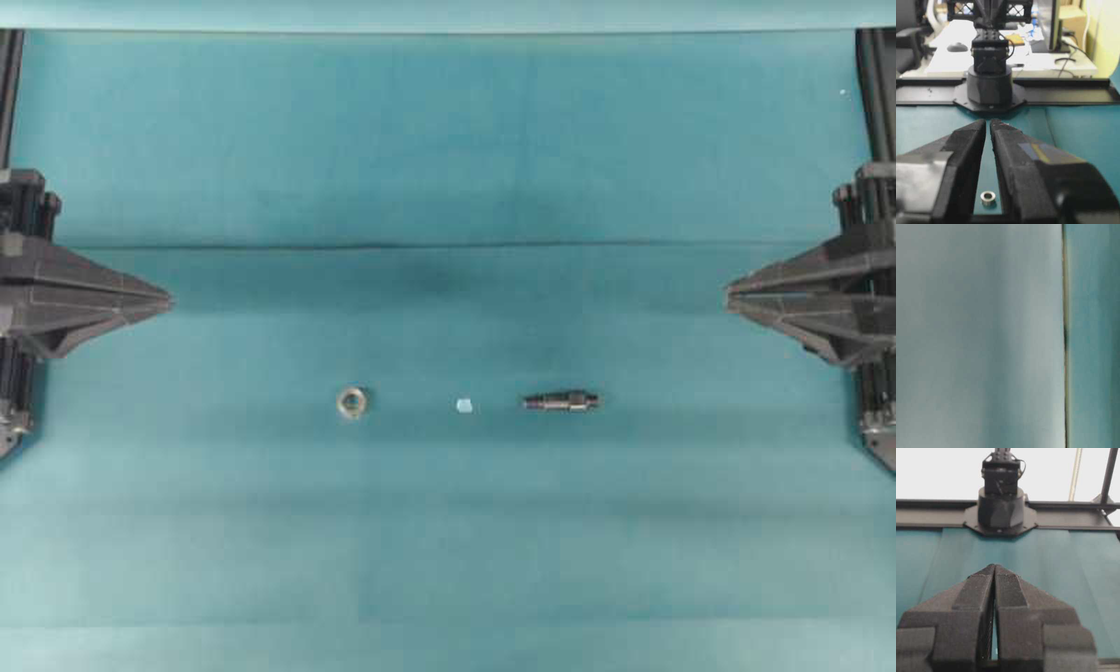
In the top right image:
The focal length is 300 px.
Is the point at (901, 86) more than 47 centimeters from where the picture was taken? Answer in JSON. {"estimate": true}
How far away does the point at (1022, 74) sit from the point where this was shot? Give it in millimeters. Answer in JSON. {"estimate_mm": 939}
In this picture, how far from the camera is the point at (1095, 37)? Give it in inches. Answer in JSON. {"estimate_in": 69.3}
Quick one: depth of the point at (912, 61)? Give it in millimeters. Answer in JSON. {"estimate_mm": 1555}
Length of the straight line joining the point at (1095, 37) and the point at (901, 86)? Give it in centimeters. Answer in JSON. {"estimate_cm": 133.0}
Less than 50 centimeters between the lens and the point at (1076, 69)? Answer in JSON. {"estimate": false}
